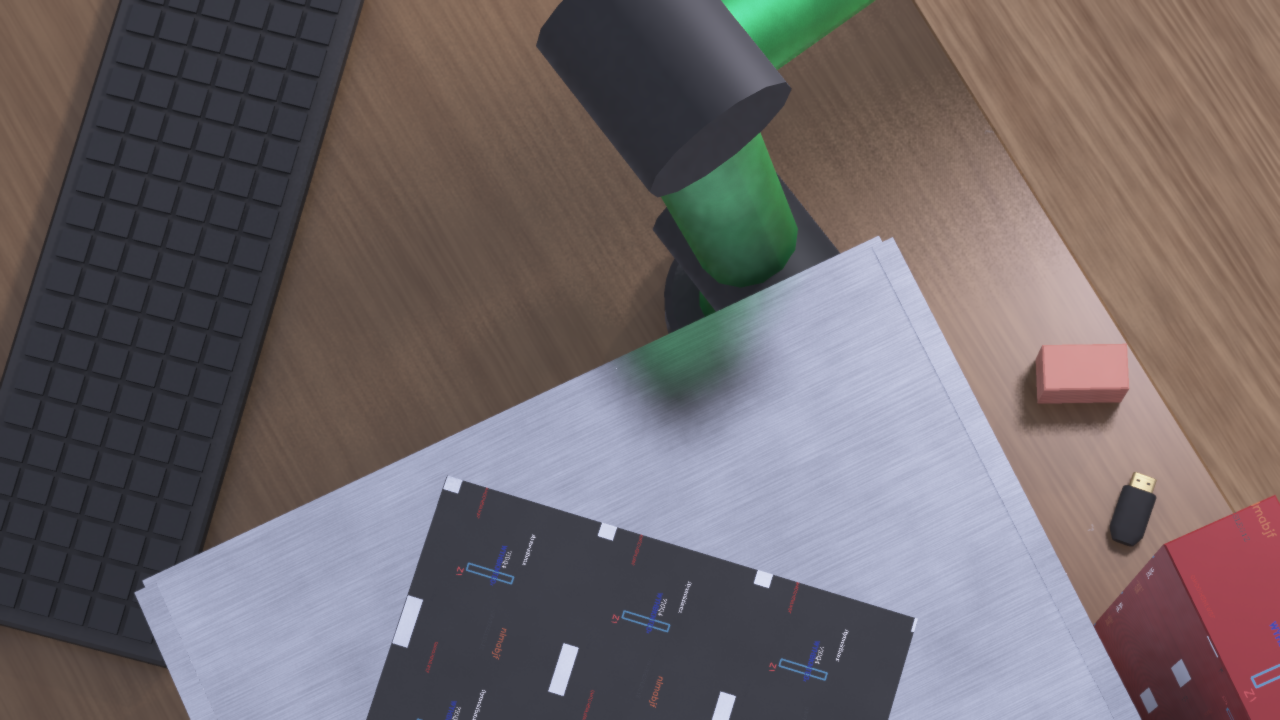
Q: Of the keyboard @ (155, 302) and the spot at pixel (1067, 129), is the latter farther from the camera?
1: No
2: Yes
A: 2
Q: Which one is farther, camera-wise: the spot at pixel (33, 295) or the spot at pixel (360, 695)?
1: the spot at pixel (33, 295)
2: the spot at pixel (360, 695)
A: 1
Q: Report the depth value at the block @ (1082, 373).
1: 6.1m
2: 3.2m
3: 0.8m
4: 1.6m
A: 4
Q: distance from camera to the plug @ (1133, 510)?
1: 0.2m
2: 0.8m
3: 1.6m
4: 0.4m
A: 3
